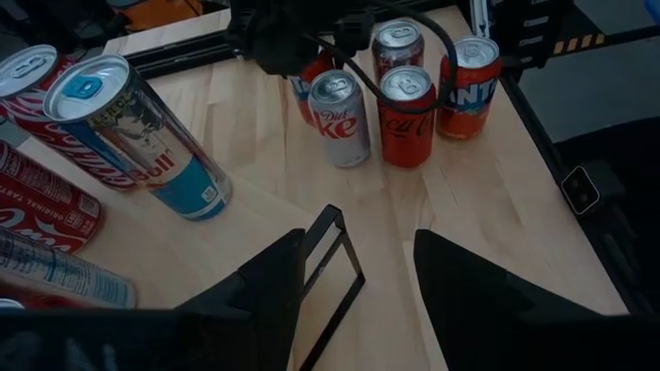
**Question:** Picture this frame reflected across its vertical center line. On which side of the tall blue-and-silver can near [139, 134], left or right, does the orange soda can near [469, 88] land?
**Answer:** Left

**Question:** Is the orange soda can near [469, 88] neither right of the centre nor in the exact middle of the photo?
**Answer:** No

**Question:** Which side of the tall blue-and-silver can near [139, 134] is the midpoint between the silver diet cola near [340, 117] and the tall blue-and-silver can near [139, 134], right or left?
**Answer:** Right

